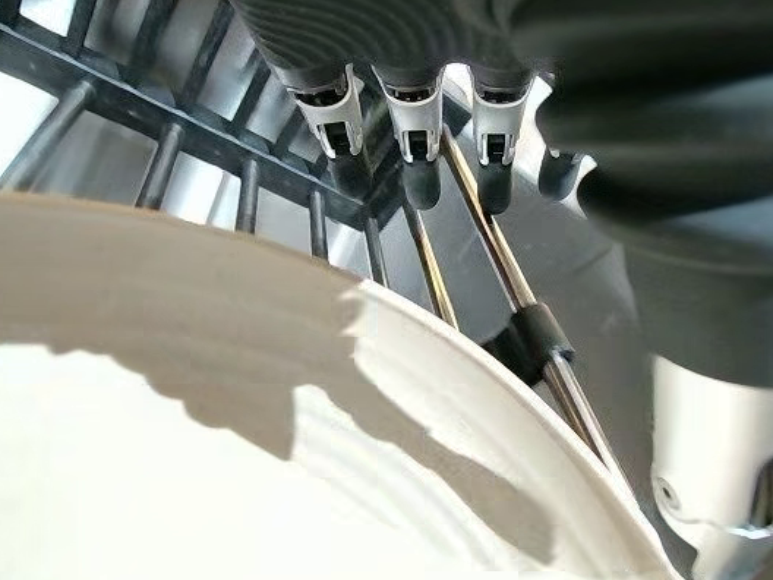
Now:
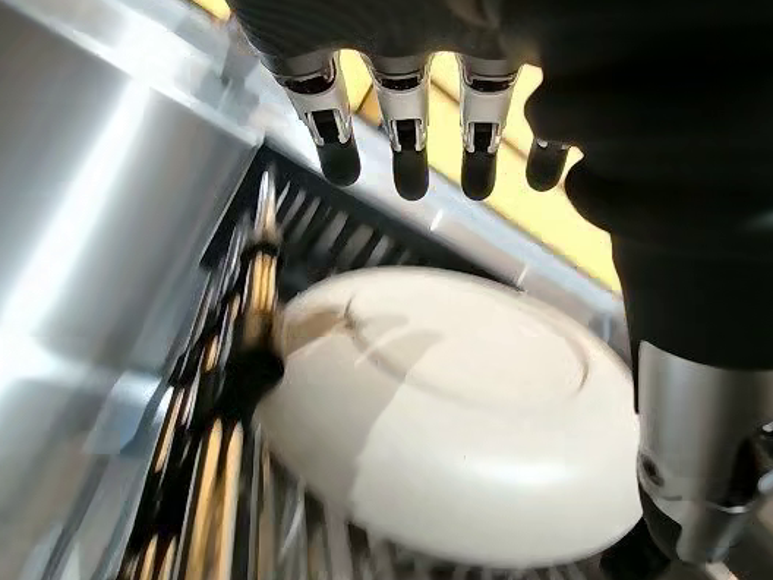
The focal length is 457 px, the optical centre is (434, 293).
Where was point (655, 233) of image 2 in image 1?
on the gripper
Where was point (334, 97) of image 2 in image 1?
moved
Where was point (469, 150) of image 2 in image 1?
moved
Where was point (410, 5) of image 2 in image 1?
on the gripper
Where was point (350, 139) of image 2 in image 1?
moved
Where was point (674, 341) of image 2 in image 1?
on the gripper
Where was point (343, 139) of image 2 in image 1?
moved
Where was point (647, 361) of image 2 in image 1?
on the gripper
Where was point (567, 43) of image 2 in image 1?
on the gripper
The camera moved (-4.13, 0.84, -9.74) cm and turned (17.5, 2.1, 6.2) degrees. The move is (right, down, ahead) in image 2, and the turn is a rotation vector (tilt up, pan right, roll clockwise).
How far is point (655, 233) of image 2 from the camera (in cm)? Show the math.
Match in image 1: it moves with the camera, so can't triangulate
Depth by eye ≈ 6.1 cm
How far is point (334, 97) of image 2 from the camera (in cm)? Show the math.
Match in image 1: it moved, so can't triangulate
Depth by eye ≈ 13.9 cm
